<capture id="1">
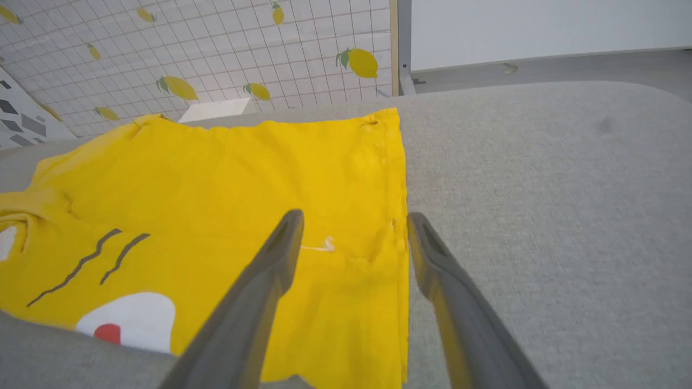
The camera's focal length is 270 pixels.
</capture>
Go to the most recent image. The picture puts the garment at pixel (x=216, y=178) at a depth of 0.261 m.
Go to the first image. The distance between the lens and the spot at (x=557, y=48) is 0.850 m.
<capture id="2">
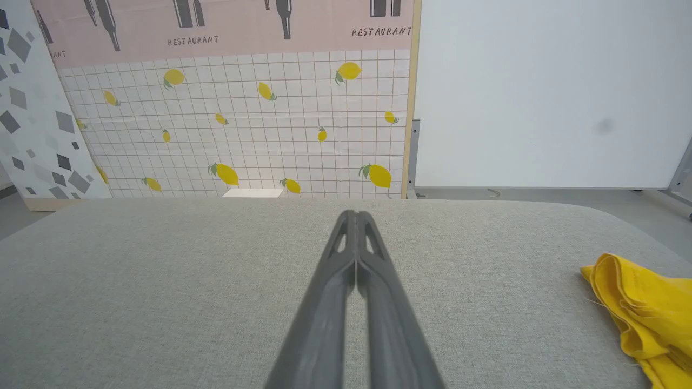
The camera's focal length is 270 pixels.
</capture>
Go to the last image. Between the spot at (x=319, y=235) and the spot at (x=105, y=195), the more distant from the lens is the spot at (x=105, y=195).
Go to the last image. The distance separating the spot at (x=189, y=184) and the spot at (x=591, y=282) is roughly 1.213 m.
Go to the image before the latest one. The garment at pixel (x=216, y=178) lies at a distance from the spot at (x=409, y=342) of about 0.222 m.
